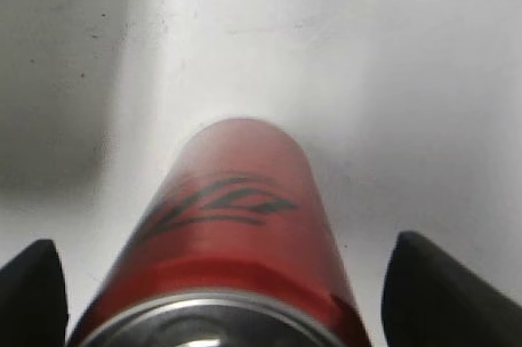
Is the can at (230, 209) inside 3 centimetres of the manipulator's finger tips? yes
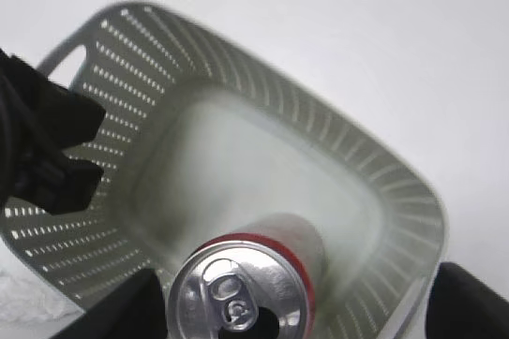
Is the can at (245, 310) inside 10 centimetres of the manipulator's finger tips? yes
